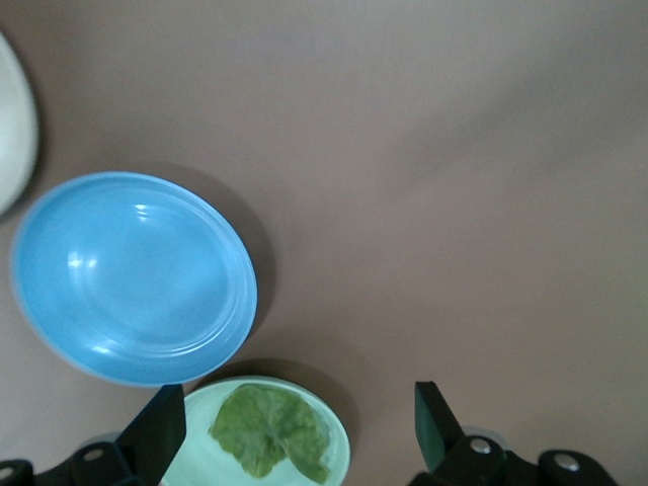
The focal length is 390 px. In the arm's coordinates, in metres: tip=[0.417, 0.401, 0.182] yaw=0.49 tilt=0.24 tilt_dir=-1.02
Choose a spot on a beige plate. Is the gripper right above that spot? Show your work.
Beige plate: pixel (15, 122)
Where the gripper would land: (307, 238)
Offset right in the image ≈ -0.214 m
Offset up in the image ≈ 0.100 m
Image right, in the arm's axes = (cos(yaw), sin(yaw)) = (cos(0.49), sin(0.49)) = (0.882, 0.471)
Image up, in the arm's axes = (-sin(yaw), cos(yaw)) = (-0.471, 0.882)
Move = offset right × image right + offset up × image up = -0.214 × (0.882, 0.471) + 0.100 × (-0.471, 0.882) = (-0.236, -0.013) m
New position = tip + move = (0.417, 0.401) + (-0.236, -0.013) = (0.181, 0.388) m
Length of the move = √((-0.236)² + (-0.013)²) = 0.236 m
Lined up (within 0.02 m)? 0.236 ≥ 0.02, so no
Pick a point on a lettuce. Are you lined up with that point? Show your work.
Lettuce: pixel (271, 430)
Where the gripper would land: (307, 238)
Offset right in the image ≈ -0.041 m
Offset up in the image ≈ -0.196 m
Image right, in the arm's axes = (cos(yaw), sin(yaw)) = (cos(0.49), sin(0.49)) = (0.882, 0.471)
Image up, in the arm's axes = (-sin(yaw), cos(yaw)) = (-0.471, 0.882)
Move = offset right × image right + offset up × image up = -0.041 × (0.882, 0.471) + (-0.196) × (-0.471, 0.882) = (0.056, -0.192) m
New position = tip + move = (0.417, 0.401) + (0.056, -0.192) = (0.473, 0.209) m
Length of the move = √(0.056² + (-0.192)²) = 0.200 m
Lined up (within 0.02 m)? 0.200 ≥ 0.02, so no
